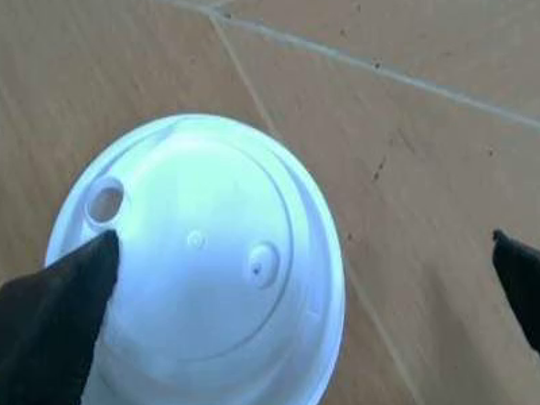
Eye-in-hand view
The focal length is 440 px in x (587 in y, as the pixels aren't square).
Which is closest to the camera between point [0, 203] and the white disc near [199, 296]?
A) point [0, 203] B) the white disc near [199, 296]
B) the white disc near [199, 296]
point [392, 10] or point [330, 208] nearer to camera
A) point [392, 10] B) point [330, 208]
B) point [330, 208]
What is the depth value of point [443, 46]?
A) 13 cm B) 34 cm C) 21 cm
C) 21 cm
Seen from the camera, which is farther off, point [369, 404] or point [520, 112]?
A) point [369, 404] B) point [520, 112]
B) point [520, 112]
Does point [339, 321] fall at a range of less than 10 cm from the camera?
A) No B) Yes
A) No
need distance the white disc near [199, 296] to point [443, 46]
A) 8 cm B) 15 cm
B) 15 cm
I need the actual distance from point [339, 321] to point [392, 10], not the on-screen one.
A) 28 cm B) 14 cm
B) 14 cm
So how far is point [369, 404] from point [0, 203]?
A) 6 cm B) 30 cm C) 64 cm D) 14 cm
D) 14 cm
